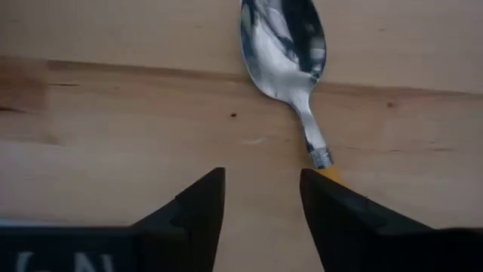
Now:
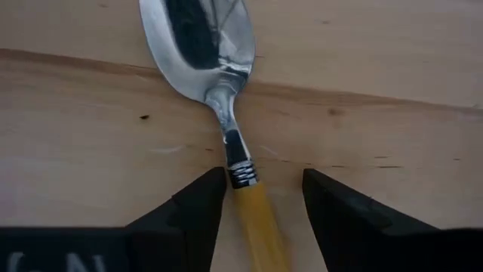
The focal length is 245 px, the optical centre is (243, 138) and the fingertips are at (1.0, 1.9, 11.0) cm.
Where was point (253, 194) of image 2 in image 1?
[329, 174]
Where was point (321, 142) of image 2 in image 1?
[382, 130]
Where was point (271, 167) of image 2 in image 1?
[340, 153]
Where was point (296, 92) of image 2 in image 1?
[358, 90]
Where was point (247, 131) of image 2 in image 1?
[321, 124]
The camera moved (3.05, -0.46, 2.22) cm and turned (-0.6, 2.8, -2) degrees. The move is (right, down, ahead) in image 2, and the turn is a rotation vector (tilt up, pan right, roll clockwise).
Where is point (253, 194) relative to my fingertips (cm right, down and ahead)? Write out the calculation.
In image 1: (329, 174)
Lens distortion: small
Corrected for the turn = (329, 174) rotated by (0.6, -2.8, 2) degrees = (314, 174)
Parallax in x = 314 - 253 = 61 px
Pixels from centre = 314 - 243 = 71 px
Depth = (focal length × move right - pixels from centre × move ahead) / parallax = (245 × 3.05 - 71 × 2.22) / 61 = (747.25 - 157.62) / 61 = 589.63 / 61 = 9.7 cm
Right of the camera = (x - centre x) × depth / focal length = (253 - 243) × 9.7 / 245 = 0.4 cm
Down from the camera = (y - centre y) × depth / focal length = (194 - 138) × 9.7 / 245 = 2.2 cm
Offset = (right, down, depth) - fingertips = (0.4, 2.2, 9.7) - (1.0, 1.9, 11.0) = (-0.6, 0.3, -1.3) cm
Between the fingers? yes
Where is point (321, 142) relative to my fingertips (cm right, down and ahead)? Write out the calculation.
In image 1: (382, 130)
Lens distortion: small
Corrected for the turn = (382, 130) rotated by (0.6, -2.8, 2) degrees = (367, 132)
Parallax in x = 367 - 321 = 46 px
Pixels from centre = 367 - 243 = 124 px
Depth = (focal length × move right - pixels from centre × move ahead) / parallax = (245 × 3.05 - 124 × 2.22) / 46 = (747.25 - 275.28) / 46 = 471.97 / 46 = 10.3 cm
Right of the camera = (x - centre x) × depth / focal length = (321 - 243) × 10.3 / 245 = 3.3 cm
Down from the camera = (y - centre y) × depth / focal length = (142 - 138) × 10.3 / 245 = 0.2 cm
Offset = (right, down, depth) - fingertips = (3.3, 0.2, 10.3) - (1.0, 1.9, 11.0) = (2.3, -1.7, -0.7) cm
Between the fingers? no
